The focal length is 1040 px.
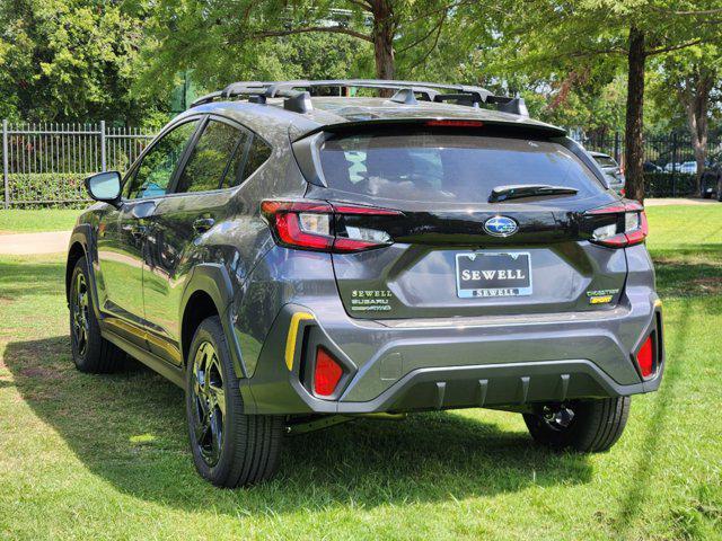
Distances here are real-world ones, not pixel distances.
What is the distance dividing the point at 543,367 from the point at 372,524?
3.04 feet

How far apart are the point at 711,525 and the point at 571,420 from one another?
1.26 meters

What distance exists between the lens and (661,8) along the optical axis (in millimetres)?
11039

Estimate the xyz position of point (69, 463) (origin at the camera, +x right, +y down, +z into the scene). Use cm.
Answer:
(-139, 92, 496)

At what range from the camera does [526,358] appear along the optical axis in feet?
13.7

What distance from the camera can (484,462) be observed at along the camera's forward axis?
5023mm

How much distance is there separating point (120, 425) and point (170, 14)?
924cm

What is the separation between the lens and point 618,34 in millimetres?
14430

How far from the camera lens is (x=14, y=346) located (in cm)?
835

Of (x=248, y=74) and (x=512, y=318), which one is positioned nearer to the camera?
(x=512, y=318)

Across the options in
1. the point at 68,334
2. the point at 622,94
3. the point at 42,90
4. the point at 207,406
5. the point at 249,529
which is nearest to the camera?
the point at 249,529

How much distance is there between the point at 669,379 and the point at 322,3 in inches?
343

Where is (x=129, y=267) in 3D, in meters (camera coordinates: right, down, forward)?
(-1.34, -0.02, 6.01)

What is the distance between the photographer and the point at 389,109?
470 cm

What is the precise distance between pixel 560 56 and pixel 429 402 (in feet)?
37.1

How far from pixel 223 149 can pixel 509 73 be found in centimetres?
1087

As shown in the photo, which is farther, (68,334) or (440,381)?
(68,334)

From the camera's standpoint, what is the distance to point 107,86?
119 feet

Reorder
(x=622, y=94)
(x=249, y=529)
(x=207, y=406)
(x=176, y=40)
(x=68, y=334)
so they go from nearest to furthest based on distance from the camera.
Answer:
(x=249, y=529), (x=207, y=406), (x=68, y=334), (x=176, y=40), (x=622, y=94)

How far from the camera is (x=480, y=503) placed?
436 cm

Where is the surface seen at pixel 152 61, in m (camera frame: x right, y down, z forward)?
(-2.94, -2.95, 14.65)

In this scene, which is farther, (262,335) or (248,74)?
(248,74)

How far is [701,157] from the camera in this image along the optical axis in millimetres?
39969
